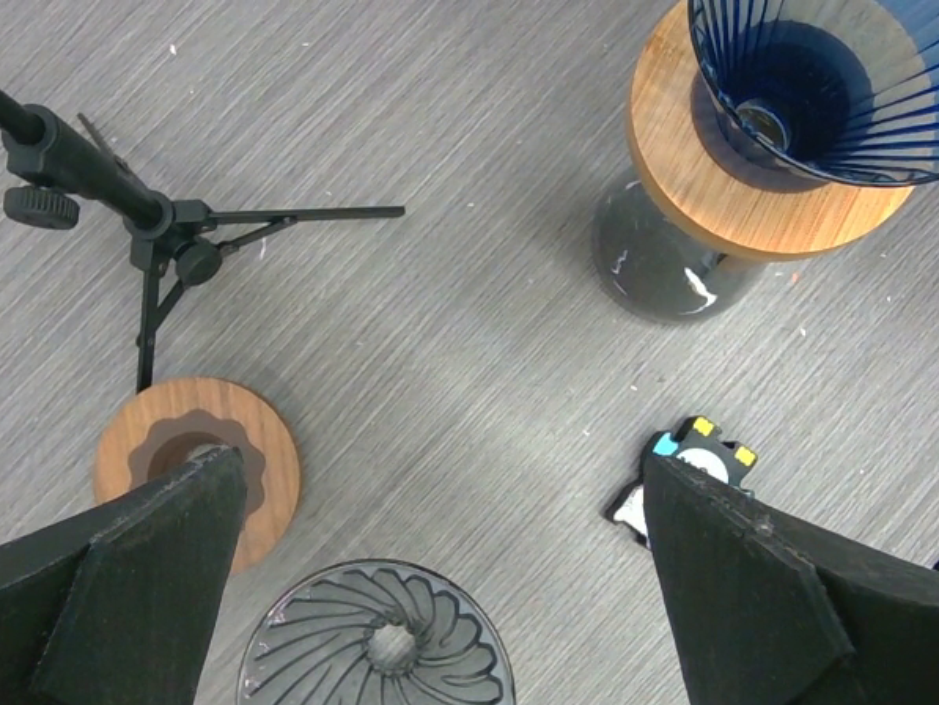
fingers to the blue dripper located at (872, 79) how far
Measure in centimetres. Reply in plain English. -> It's 19.1 cm.
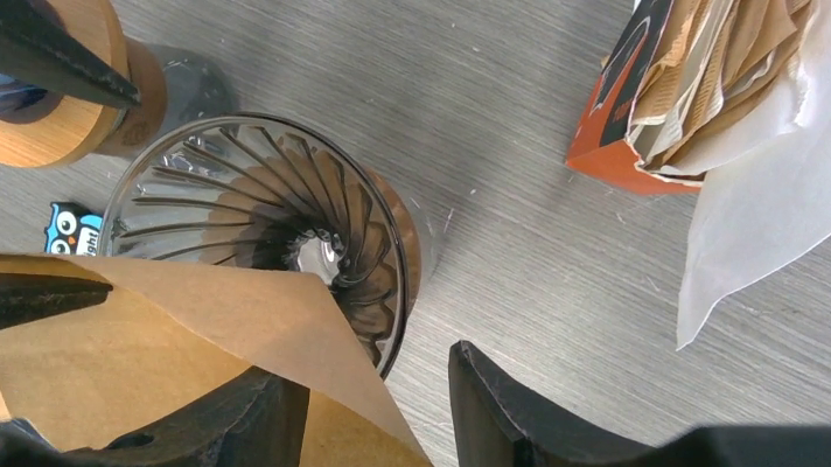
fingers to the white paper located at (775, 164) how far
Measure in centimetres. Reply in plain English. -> It's 13.5 cm.
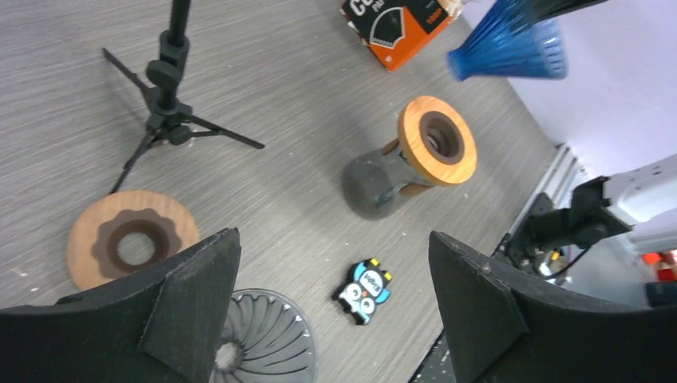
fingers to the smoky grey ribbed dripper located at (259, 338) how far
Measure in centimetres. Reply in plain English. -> It's 20.4 cm.
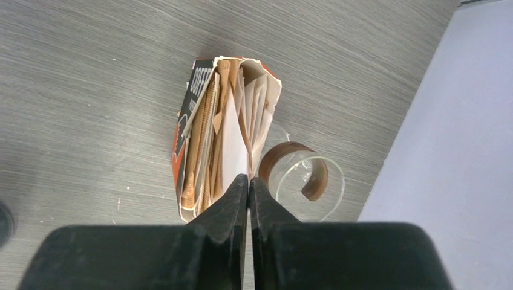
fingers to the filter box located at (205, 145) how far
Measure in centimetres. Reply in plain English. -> It's 6.8 cm.
